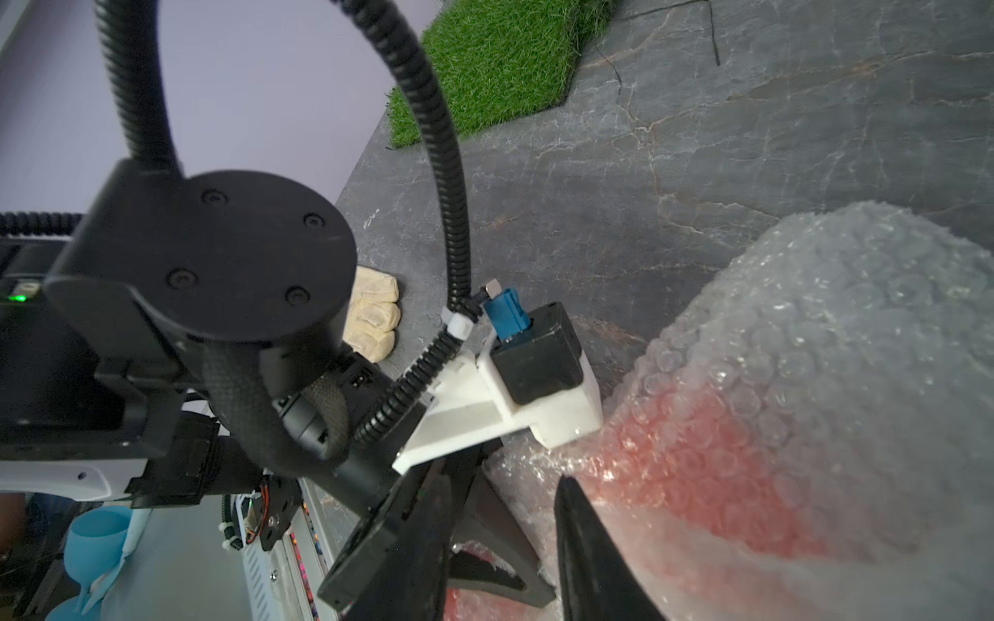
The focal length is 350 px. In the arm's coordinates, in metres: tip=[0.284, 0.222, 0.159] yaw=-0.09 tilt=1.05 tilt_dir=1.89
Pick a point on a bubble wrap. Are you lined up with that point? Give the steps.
Bubble wrap: pixel (805, 330)
Where the gripper would land if lowered vertically: (645, 493)
Error right in the picture ≈ 0.083 m
Error up in the picture ≈ 0.048 m
Picture right, in the arm's axes = (cos(yaw), sin(yaw)) = (cos(-0.09), sin(-0.09)) = (0.996, -0.090)
Picture up, in the arm's axes = (-sin(yaw), cos(yaw)) = (0.090, 0.996)
Move = error right * picture right + error up * picture up = 0.083 * (0.996, -0.090) + 0.048 * (0.090, 0.996) = (0.087, 0.040) m
New position = tip + move = (0.284, 0.222) + (0.087, 0.040) = (0.371, 0.262) m
Distance to move = sqrt(0.087^2 + 0.040^2) = 0.096 m
Lined up (within 0.02 m)? 0.096 >= 0.02, so no
